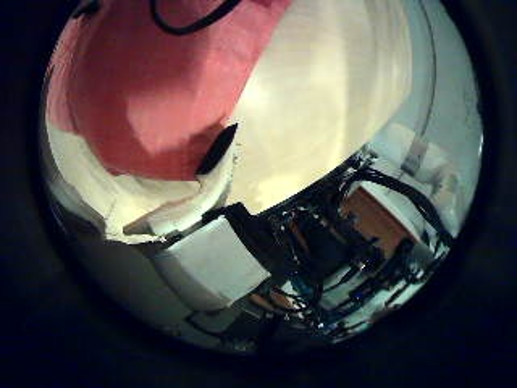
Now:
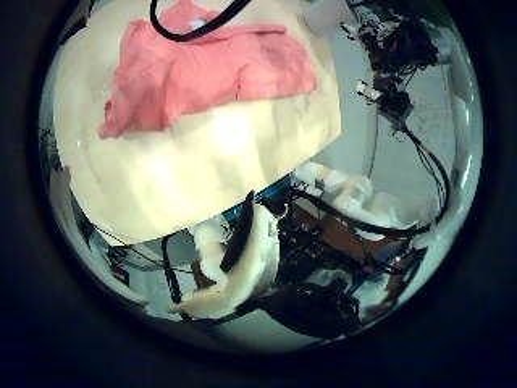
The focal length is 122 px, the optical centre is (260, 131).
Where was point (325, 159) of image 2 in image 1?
hidden
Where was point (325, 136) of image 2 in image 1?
[405, 87]
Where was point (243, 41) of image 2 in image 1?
out of view
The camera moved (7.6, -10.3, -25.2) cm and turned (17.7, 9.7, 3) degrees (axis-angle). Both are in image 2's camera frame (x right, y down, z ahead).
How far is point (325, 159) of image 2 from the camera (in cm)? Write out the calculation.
Same point in image 1: hidden, so can't triangulate
Depth ≈ 134.1 cm
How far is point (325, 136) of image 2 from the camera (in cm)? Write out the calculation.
Same point in image 1: (405, 87)
Lens distortion: too large to triangulate
Depth ≈ 55.6 cm
